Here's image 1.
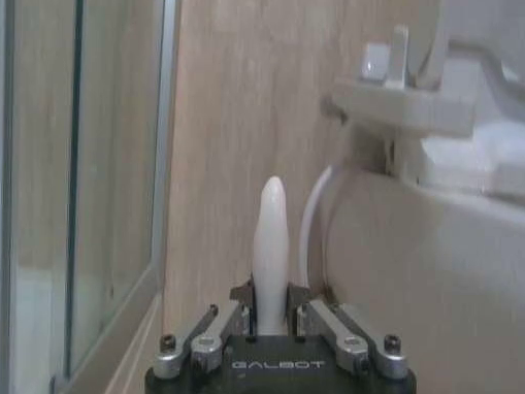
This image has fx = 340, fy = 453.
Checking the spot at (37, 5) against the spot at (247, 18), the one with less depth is the spot at (37, 5).
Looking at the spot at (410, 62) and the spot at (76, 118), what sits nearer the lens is the spot at (76, 118).
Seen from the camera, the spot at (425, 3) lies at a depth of 459 millimetres.
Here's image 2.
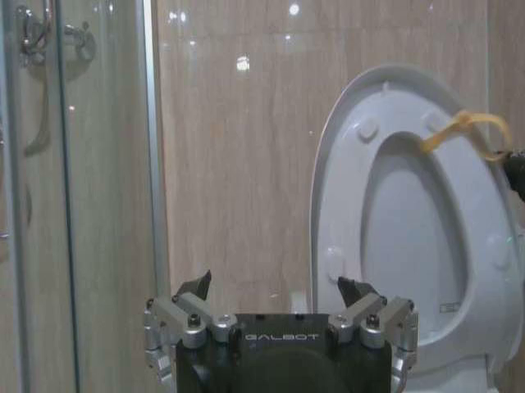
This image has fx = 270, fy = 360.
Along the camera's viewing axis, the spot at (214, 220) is 864 millimetres out.
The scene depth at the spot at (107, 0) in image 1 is 472 millimetres.
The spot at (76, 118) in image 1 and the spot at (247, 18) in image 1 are 452 millimetres apart.
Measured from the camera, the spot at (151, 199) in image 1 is 767 millimetres away.
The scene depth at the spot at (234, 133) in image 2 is 862 millimetres.
